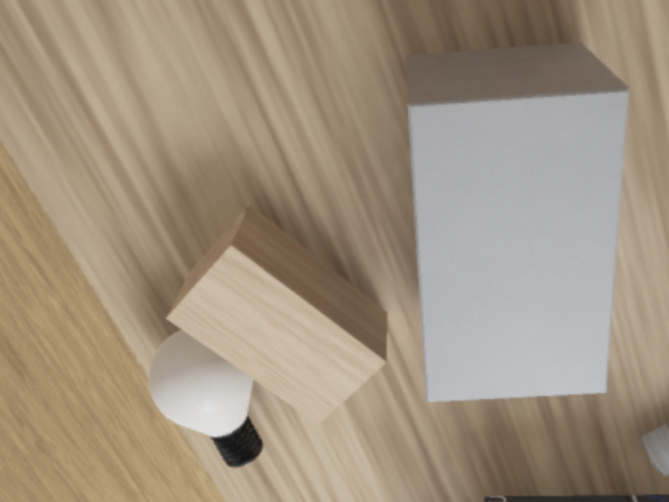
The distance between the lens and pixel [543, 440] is 0.314 meters.
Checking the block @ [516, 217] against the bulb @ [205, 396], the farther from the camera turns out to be the bulb.
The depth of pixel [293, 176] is 0.271 meters.
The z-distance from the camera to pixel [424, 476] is 0.327 meters.
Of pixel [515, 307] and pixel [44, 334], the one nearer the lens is pixel [515, 307].
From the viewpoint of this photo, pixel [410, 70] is 0.229 meters away.
